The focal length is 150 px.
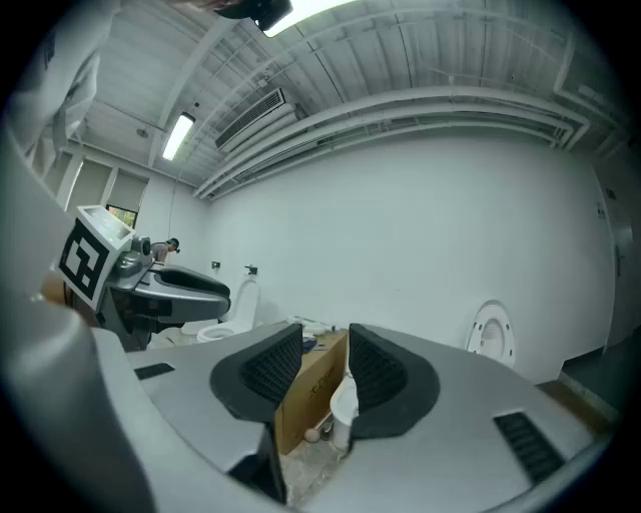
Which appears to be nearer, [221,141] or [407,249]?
[407,249]

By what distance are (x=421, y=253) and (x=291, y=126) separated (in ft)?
5.789

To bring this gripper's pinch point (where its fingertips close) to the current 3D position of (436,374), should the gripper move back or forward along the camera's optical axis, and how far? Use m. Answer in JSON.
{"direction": "back", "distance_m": 0.064}

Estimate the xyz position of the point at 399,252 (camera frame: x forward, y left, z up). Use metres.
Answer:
(1.180, -0.638, 0.006)

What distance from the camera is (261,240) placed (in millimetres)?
2032

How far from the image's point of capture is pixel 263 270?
1925 millimetres

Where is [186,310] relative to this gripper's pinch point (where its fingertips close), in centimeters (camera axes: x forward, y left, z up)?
(0.7, 12.5, -0.2)

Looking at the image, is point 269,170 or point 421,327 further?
point 269,170

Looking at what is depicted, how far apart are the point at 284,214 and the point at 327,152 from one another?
92.7 cm

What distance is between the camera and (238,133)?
4.846ft

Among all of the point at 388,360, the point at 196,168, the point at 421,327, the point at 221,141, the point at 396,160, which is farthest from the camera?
the point at 196,168

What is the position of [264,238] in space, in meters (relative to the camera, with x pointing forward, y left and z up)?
(2.006, 0.787, 0.204)

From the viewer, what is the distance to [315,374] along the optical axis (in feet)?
2.529

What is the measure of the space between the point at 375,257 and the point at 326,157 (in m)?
1.360

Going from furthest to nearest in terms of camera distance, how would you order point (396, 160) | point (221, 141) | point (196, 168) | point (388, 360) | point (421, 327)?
point (196, 168)
point (221, 141)
point (396, 160)
point (421, 327)
point (388, 360)

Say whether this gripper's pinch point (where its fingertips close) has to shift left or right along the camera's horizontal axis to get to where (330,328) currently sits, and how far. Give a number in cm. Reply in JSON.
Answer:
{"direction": "right", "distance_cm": 7.5}

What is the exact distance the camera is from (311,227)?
5.381ft

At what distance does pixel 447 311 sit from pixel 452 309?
4.3 centimetres

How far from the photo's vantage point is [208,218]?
3.224 metres

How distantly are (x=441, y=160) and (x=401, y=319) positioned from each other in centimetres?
147.2

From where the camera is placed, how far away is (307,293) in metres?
1.546

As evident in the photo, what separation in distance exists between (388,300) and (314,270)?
75.6cm

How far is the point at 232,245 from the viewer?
7.911 feet

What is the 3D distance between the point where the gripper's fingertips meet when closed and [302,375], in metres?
0.805

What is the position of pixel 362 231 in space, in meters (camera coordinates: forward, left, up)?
(1.362, -0.367, 0.201)

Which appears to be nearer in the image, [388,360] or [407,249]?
[388,360]

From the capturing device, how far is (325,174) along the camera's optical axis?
5.480 ft
